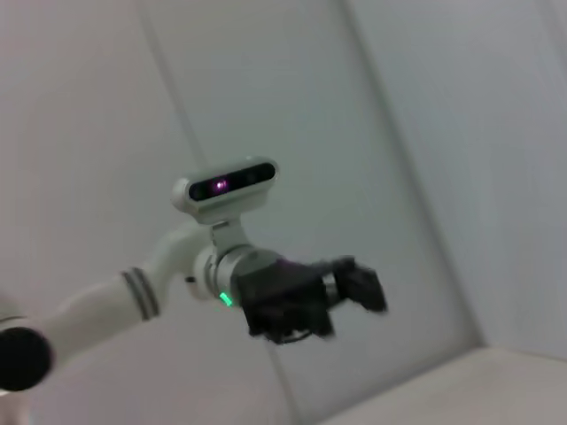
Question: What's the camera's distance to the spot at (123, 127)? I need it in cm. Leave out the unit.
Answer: 89.0

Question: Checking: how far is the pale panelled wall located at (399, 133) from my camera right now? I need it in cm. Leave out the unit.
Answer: 97.7

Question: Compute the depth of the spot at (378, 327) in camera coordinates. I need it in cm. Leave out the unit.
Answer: 98.2

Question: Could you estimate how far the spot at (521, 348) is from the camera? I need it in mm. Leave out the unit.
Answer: 885

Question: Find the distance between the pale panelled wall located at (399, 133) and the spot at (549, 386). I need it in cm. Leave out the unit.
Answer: 47.7

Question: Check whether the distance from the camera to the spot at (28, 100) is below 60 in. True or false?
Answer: true

